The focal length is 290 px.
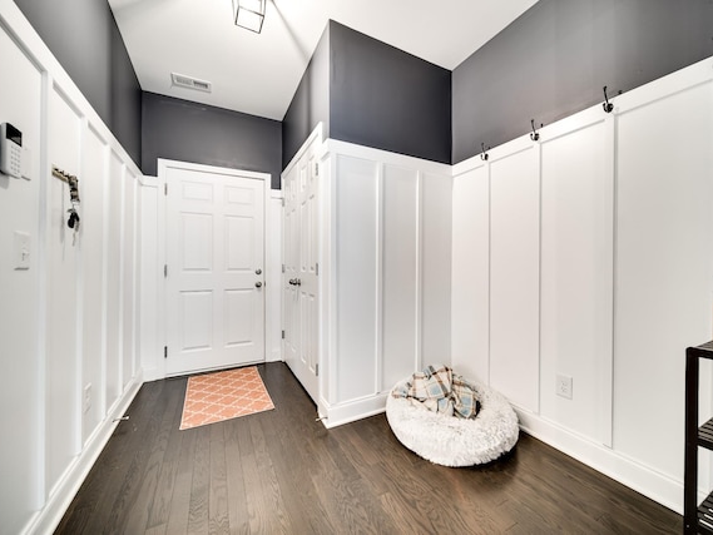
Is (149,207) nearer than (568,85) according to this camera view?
No

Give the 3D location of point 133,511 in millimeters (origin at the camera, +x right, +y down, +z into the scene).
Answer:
(-946, 1039, 1270)

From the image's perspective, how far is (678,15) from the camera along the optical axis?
4.03 ft

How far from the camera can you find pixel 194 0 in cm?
184

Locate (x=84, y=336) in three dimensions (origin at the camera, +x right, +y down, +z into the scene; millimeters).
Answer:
(-1367, 347, 1510)

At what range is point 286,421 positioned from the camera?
78.7 inches

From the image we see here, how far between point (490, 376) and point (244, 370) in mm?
2262

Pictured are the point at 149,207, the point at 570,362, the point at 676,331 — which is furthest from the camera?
the point at 149,207

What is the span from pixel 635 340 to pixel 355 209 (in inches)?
64.8

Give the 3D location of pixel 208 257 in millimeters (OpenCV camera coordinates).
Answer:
(-1457, -99, 2939)

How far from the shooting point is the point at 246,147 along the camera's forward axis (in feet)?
10.2

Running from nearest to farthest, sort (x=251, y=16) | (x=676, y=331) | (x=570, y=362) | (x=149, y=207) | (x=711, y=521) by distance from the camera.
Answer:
1. (x=711, y=521)
2. (x=676, y=331)
3. (x=570, y=362)
4. (x=251, y=16)
5. (x=149, y=207)

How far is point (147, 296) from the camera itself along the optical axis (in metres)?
2.72

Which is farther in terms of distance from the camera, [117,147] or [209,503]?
[117,147]

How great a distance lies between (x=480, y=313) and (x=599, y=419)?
85cm

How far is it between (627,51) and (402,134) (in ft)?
4.12

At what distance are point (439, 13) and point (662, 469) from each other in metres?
2.70

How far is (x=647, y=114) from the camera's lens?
1306 mm

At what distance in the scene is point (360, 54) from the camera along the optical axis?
2.05 metres

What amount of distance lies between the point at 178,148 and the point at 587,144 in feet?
10.7

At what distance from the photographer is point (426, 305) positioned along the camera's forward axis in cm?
226

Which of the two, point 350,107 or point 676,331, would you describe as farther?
point 350,107

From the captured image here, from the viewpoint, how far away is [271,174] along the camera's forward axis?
3.22 meters
